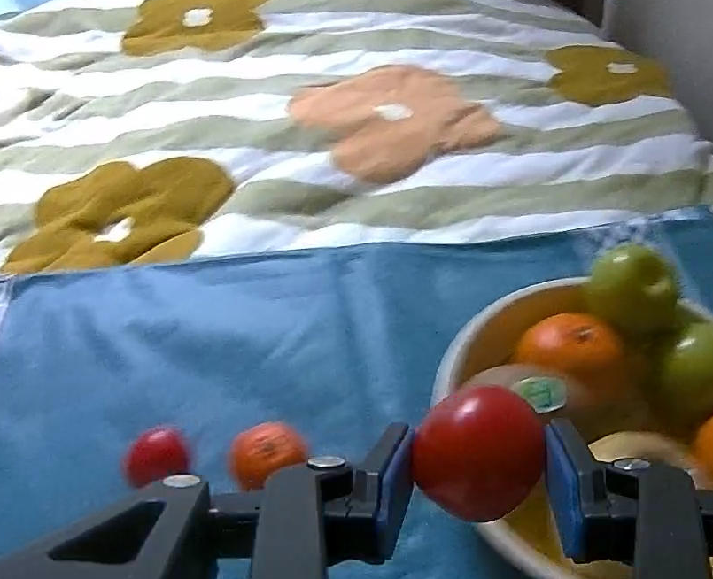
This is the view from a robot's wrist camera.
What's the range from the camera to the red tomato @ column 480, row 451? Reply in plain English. Roughly 138 mm.
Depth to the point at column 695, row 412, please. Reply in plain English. It's 304 mm away.
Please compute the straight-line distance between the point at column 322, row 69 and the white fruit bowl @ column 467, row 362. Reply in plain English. approx 756 mm
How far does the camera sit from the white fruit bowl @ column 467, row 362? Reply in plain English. The white fruit bowl @ column 467, row 362 sits about 327 mm away.
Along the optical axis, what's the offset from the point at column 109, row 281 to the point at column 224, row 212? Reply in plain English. Around 340 mm, I think.
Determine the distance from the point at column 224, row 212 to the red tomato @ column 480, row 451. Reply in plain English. I'd say 645 mm.
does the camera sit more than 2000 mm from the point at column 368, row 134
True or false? false
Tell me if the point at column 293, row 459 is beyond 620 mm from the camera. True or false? false
